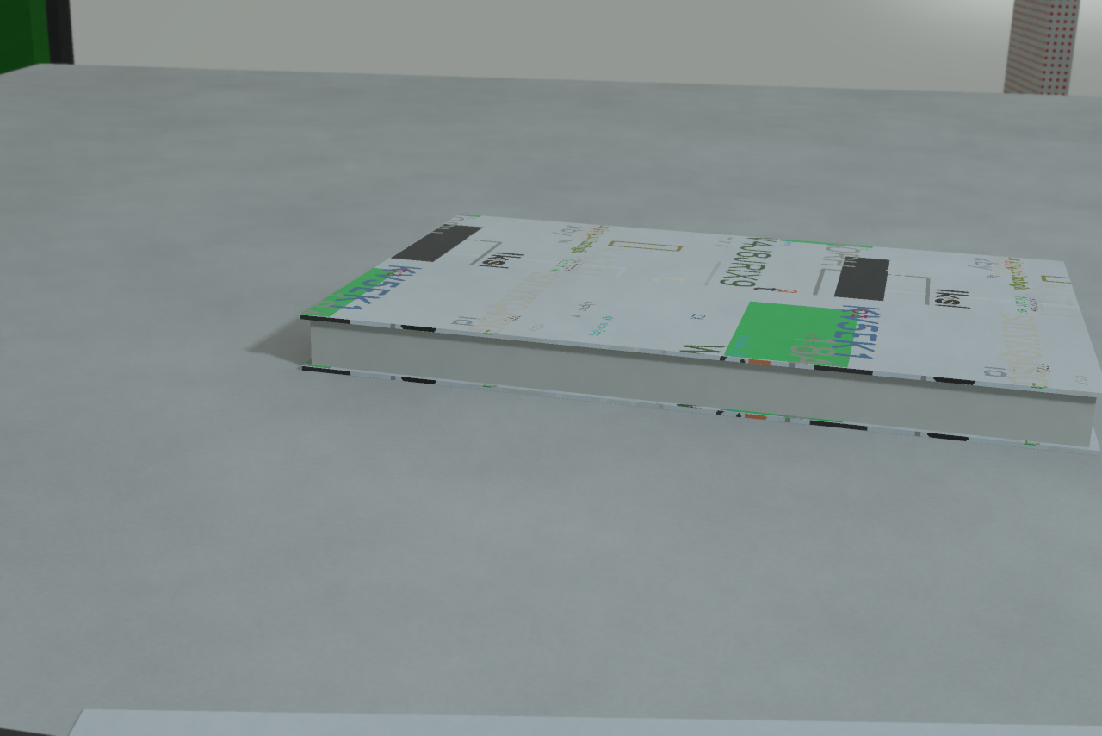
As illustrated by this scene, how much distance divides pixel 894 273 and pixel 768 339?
0.074 meters

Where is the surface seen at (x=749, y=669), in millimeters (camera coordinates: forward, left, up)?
(205, -28, -42)

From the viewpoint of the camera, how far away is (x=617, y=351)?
31.0 cm

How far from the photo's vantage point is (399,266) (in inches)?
14.51

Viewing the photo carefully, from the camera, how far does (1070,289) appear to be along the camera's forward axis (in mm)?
364

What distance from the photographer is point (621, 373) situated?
0.311 m

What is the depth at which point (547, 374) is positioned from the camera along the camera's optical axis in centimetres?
31.5

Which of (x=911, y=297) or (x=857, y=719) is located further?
(x=911, y=297)

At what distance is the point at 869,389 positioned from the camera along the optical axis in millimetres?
298

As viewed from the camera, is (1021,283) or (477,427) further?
(1021,283)

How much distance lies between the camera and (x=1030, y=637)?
216mm

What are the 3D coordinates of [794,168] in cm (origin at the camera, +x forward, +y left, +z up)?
(59.7, -10.0, 8.2)

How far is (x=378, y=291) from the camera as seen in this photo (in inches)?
13.58

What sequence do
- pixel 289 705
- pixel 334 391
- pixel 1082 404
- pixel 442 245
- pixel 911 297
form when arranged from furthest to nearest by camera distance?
1. pixel 442 245
2. pixel 911 297
3. pixel 334 391
4. pixel 1082 404
5. pixel 289 705

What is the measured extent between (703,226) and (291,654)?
306 mm

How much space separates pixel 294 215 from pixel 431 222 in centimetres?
4.6

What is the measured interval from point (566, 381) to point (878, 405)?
0.216 feet
